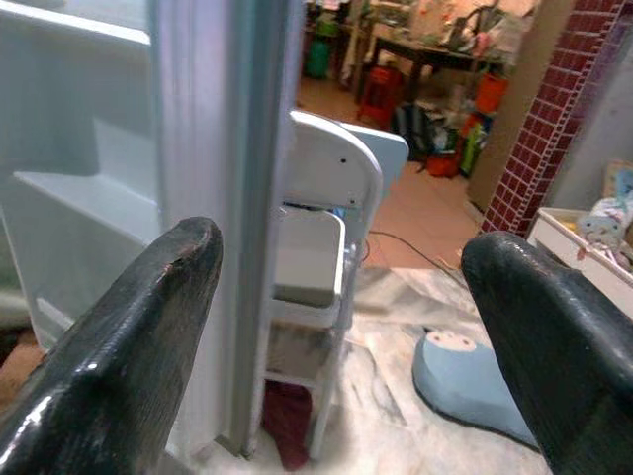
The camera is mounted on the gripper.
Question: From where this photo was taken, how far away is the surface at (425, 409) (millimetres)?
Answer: ~1043 millimetres

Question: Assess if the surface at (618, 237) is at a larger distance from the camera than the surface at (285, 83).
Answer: yes

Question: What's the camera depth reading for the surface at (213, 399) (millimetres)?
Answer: ~487 millimetres

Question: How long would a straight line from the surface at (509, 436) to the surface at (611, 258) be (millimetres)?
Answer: ~575 millimetres

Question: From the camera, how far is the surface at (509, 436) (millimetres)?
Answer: ~1025 millimetres

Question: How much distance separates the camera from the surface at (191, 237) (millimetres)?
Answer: ~86 millimetres

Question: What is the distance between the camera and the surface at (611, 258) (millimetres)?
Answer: ~1118 millimetres

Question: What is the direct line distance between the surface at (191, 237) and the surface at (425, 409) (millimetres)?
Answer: ~1108 millimetres

